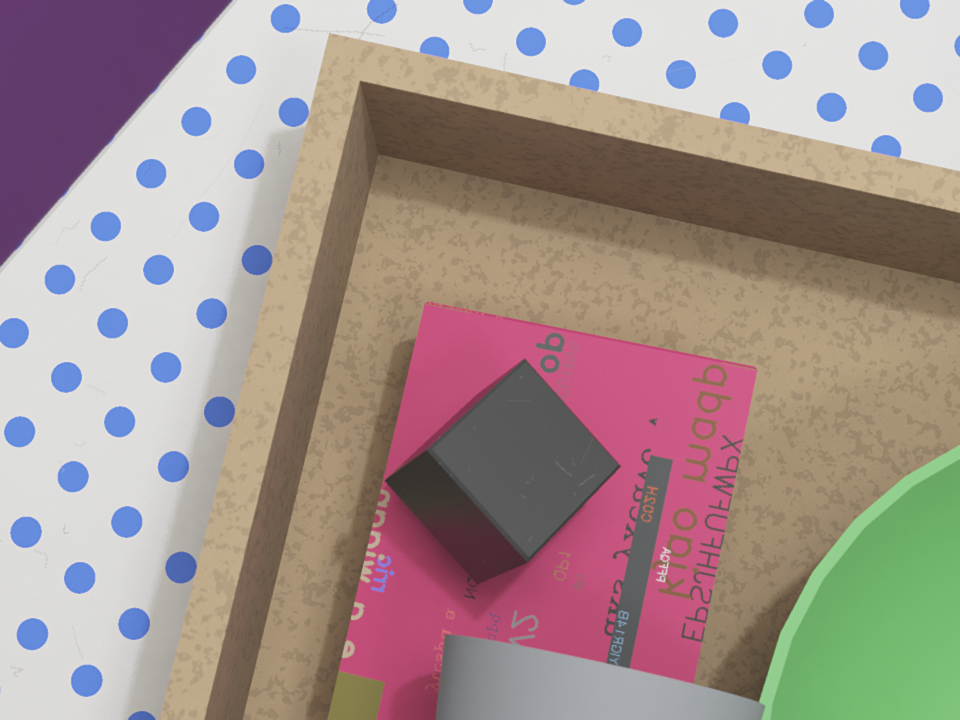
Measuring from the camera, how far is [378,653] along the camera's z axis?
1.280 ft

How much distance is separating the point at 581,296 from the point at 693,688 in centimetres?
15.9

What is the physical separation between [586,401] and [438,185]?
92mm

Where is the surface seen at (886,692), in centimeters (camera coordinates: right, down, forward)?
(10.9, 8.9, 39.7)

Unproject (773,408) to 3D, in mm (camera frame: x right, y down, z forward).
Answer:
(87, 14, 438)

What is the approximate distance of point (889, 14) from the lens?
45.6 cm

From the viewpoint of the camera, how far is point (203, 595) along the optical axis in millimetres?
359

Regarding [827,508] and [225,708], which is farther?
[827,508]

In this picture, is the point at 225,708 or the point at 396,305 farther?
the point at 396,305

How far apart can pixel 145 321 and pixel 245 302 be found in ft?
0.100

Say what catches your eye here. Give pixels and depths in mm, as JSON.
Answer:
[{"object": "cube", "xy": [503, 474], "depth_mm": 347}]

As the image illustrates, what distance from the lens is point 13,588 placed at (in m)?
0.434

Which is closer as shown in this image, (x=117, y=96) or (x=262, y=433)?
(x=262, y=433)

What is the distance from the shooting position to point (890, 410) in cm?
43.8

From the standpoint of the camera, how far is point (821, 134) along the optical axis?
0.451 metres

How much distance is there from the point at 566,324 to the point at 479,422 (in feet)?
0.325

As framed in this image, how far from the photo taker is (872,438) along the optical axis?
437 mm

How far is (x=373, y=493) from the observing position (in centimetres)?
43.4
